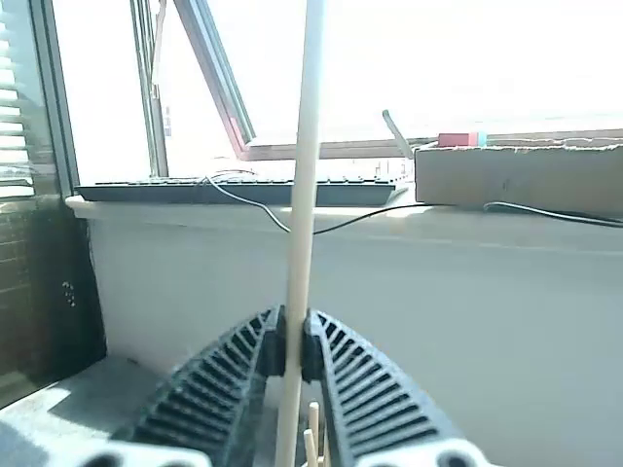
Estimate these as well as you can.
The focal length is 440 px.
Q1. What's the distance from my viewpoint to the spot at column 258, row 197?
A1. About 48.7 cm.

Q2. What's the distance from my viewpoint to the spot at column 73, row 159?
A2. About 64.0 cm.

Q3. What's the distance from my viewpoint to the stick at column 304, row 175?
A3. About 11.9 cm.

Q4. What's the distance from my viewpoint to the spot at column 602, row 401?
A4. About 39.3 cm.

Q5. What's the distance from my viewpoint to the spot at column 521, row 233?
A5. About 36.7 cm.

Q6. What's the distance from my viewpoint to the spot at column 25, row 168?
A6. About 61.9 cm.

